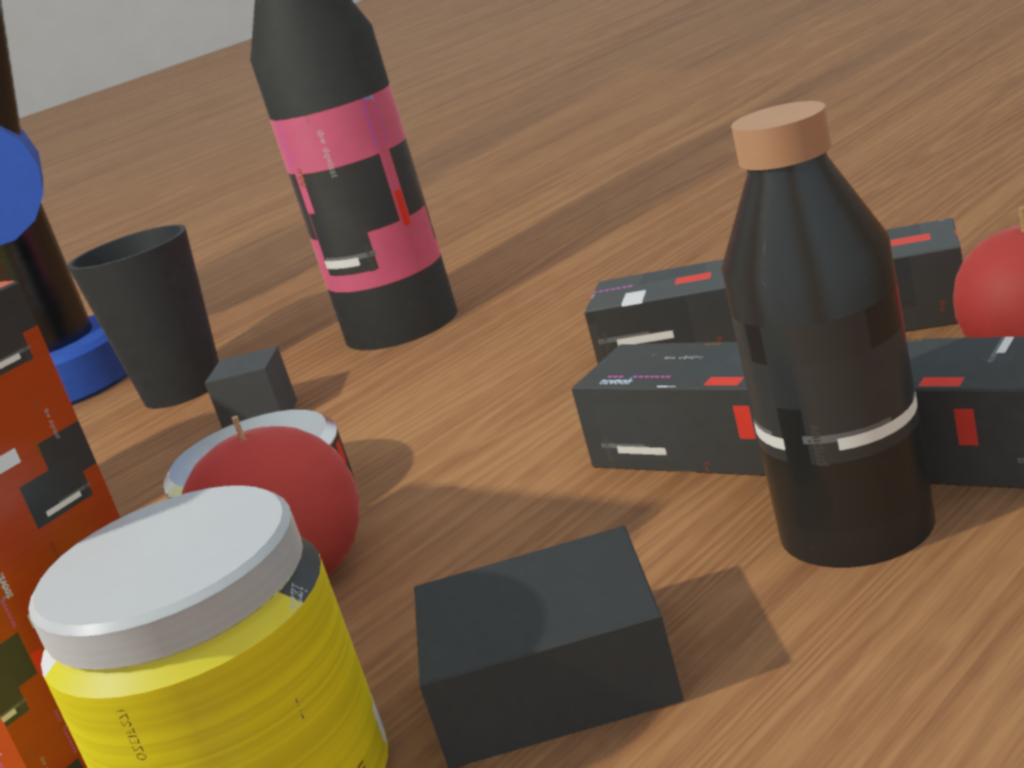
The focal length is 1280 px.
- Range to the bottle at (823, 349)? Report lengths in cm.
- 41.1 centimetres
- Now find how far the box at (541, 647) is from the bottle at (823, 349). Report lengths in cm.
- 13.1 centimetres
- depth check: the block at (250, 386) vs the box at (541, 647), which is farther
- The block
- Where along the depth axis is the cup at (151, 312), counting from the camera? Report lengths in cm.
- 77.7 centimetres
- What is the distance between the camera and the point at (12, 679)? Report lengths in cm.
- 40.8 centimetres
- Distance from camera to the point at (207, 469) minus distance to the point at (492, 687): what is it? Report lengths in cm.
- 12.0 centimetres
- From the camera's point of view, which is nearer: the point at (225, 34) or the point at (455, 172)?
- The point at (455, 172)
- What's the camera's distance to the point at (380, 30)? Report lengths in cm.
- 289.9 centimetres
